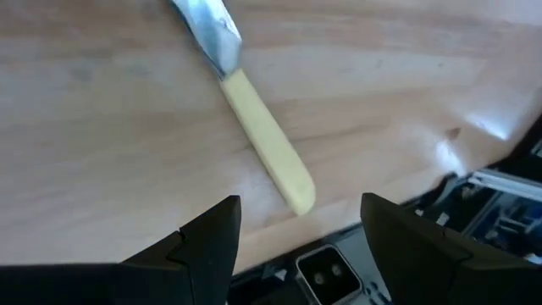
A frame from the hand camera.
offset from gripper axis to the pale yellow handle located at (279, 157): left: 7 mm, then up: 8 mm
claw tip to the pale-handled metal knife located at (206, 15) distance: 75 mm
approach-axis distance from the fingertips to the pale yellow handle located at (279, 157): 31 mm
